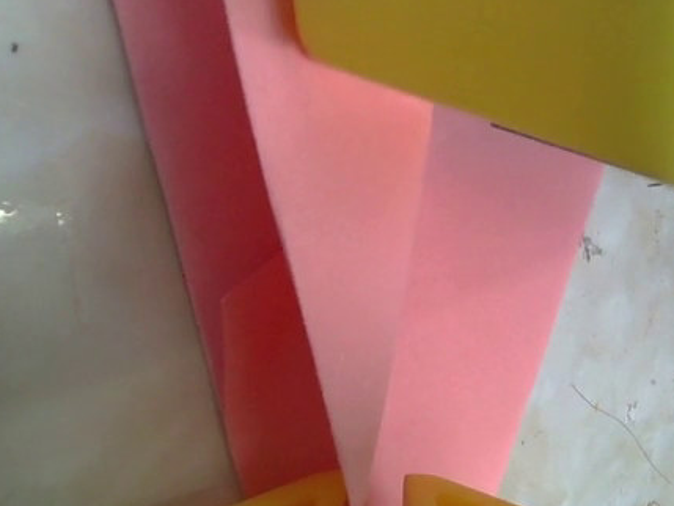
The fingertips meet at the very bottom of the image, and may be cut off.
the pink sheet at pixel (x=431, y=233) range from camera: 4.3 inches
claw alignment to the pink sheet at pixel (x=431, y=233): 0.4 inches right, 1.2 inches up
